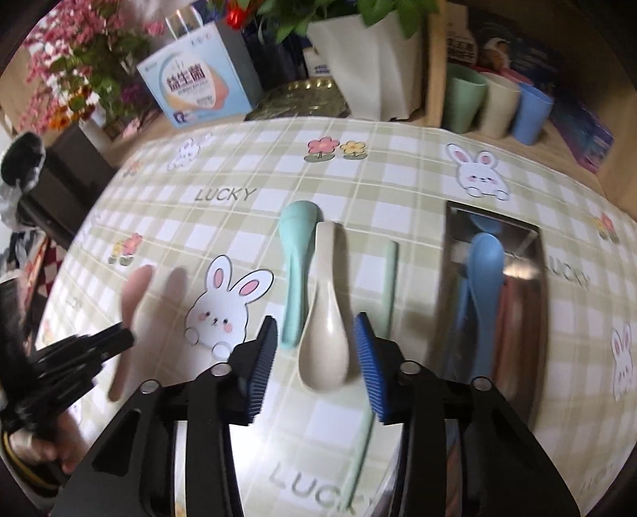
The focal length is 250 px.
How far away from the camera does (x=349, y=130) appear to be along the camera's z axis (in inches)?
11.82

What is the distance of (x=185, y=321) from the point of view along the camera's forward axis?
0.211m

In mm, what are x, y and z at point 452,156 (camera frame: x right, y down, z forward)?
(170, -133, 248)

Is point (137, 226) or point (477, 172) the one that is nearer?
point (477, 172)

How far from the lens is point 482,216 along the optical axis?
16.2 cm

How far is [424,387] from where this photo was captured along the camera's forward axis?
2.63 inches

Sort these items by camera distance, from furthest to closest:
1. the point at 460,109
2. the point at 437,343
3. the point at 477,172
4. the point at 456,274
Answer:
the point at 460,109, the point at 477,172, the point at 456,274, the point at 437,343

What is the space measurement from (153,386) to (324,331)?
0.133 meters

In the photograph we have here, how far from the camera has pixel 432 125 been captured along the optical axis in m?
0.274

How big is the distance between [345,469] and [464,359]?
117 mm

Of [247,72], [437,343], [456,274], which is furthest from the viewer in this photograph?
[247,72]

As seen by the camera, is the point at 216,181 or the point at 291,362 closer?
the point at 291,362

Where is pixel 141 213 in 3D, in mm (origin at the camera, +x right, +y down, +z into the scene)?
(-274, -80, 314)

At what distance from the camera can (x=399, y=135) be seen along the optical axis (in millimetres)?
279

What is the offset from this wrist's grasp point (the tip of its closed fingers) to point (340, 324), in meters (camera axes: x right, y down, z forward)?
(0.019, 0.009, 0.050)

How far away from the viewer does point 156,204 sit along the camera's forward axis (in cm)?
31.4

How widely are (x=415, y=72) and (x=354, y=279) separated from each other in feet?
1.017

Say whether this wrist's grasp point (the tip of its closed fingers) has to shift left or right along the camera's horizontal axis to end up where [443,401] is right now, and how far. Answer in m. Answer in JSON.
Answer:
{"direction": "right", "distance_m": 0.038}

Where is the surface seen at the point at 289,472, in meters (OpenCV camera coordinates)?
(-0.019, 0.155, 0.134)

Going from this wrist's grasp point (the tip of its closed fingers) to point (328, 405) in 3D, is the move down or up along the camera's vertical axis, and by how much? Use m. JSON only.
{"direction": "down", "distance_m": 0.065}

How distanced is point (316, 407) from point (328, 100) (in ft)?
1.627

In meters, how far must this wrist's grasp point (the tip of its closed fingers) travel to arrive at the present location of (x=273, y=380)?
0.076

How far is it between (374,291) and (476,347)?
0.092 meters

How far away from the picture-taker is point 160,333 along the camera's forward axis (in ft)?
0.687

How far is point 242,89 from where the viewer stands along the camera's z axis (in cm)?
39.3

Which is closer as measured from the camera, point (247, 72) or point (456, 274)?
point (456, 274)

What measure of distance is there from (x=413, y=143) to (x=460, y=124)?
0.115m
